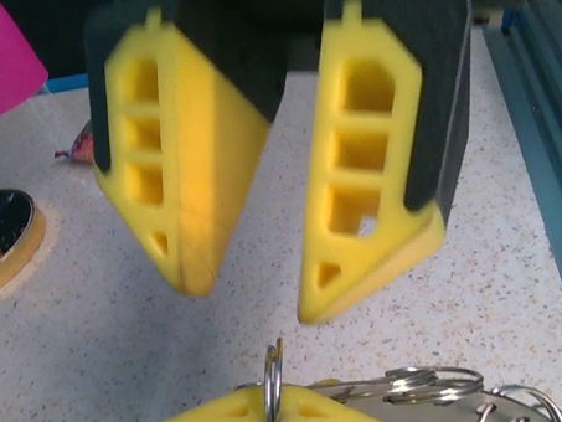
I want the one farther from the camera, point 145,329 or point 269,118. Point 145,329.
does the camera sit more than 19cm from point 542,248 Yes.
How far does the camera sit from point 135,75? 11.4cm.
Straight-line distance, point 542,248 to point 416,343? 11.2cm.
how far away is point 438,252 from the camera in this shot 34.2cm.
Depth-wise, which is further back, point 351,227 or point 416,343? Point 416,343.
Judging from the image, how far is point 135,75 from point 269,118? 5.2cm.
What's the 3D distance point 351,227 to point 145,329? 27.8cm.
